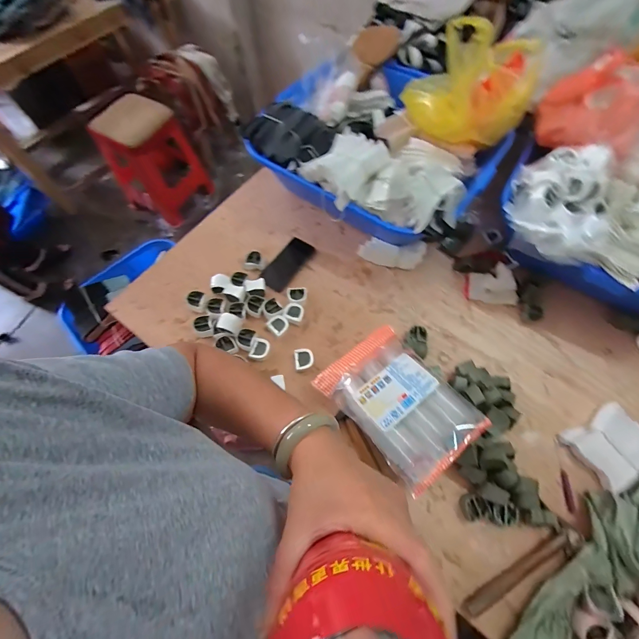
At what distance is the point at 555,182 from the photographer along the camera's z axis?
25.93 inches

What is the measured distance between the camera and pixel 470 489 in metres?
0.620

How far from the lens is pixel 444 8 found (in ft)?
3.070

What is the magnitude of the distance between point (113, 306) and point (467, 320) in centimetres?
91.3

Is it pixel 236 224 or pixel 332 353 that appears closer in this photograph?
pixel 332 353

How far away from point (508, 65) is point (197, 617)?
42.07 inches

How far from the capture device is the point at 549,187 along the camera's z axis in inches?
26.14

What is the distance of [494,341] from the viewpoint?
2.540ft

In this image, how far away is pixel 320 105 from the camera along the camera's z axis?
961 mm

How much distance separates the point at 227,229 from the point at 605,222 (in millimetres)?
891

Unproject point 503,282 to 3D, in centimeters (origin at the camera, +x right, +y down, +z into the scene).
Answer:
(45.3, -9.0, 78.4)

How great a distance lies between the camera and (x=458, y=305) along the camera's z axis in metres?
0.809

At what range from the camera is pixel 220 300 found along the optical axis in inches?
31.67

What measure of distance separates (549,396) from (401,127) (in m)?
0.764

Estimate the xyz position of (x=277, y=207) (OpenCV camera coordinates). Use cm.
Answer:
(-12.5, -33.0, 93.9)

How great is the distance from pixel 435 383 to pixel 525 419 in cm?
25.0

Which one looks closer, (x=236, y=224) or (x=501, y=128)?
(x=501, y=128)

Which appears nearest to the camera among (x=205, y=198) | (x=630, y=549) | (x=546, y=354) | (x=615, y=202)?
(x=630, y=549)

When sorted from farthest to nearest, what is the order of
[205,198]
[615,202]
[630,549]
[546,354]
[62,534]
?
[205,198] > [546,354] > [615,202] > [630,549] > [62,534]

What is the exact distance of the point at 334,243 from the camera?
89.9cm

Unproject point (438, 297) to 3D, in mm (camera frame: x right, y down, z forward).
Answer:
(304, -56, 819)

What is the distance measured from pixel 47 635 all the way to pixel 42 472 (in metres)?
0.073

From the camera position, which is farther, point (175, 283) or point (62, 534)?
point (175, 283)
